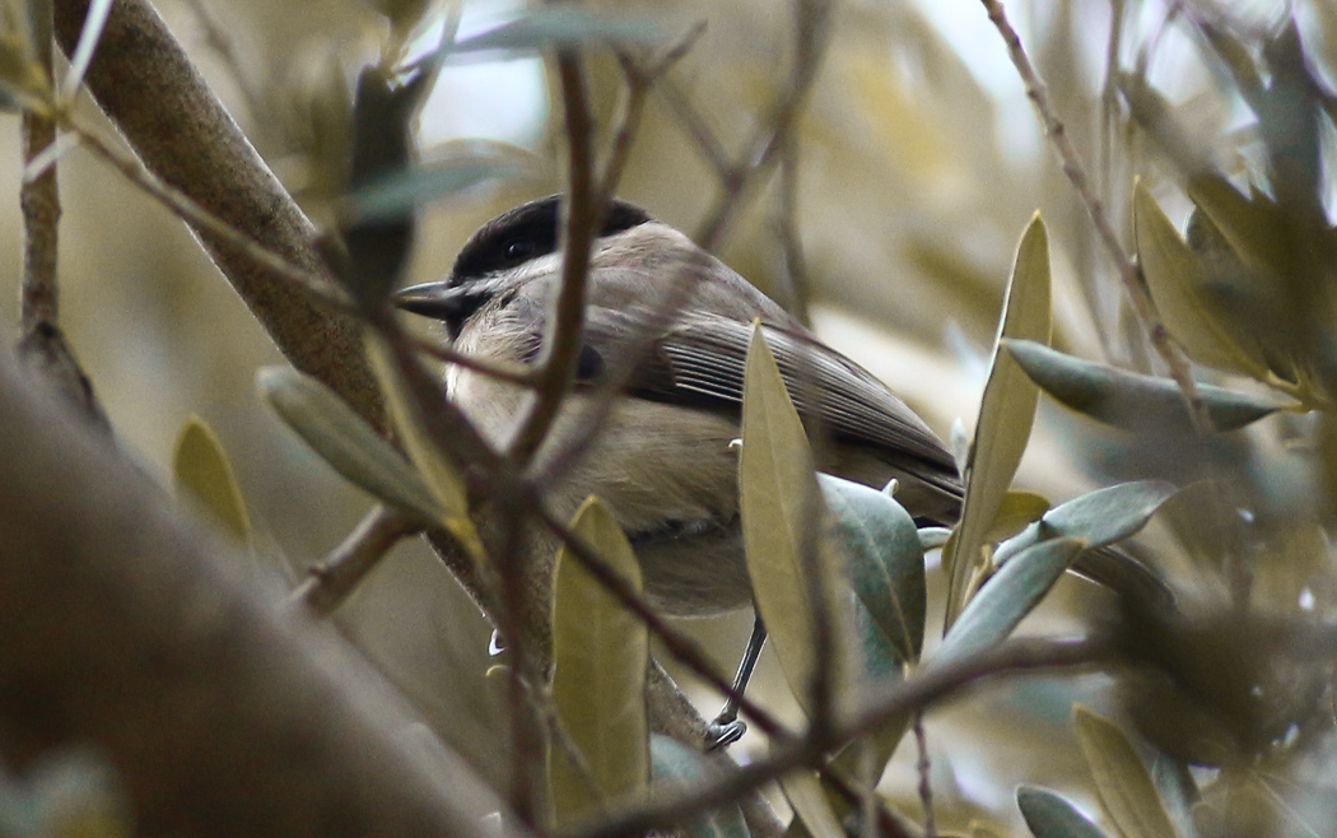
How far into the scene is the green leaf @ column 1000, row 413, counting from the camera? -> 33.7 centimetres.
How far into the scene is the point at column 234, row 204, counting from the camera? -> 38.0 centimetres.
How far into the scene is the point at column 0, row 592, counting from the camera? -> 23.3 centimetres.
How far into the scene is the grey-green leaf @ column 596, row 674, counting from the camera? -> 30.6 centimetres.
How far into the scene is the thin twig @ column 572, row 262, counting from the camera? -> 26.2 centimetres.
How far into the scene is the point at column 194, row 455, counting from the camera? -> 31.4 centimetres.
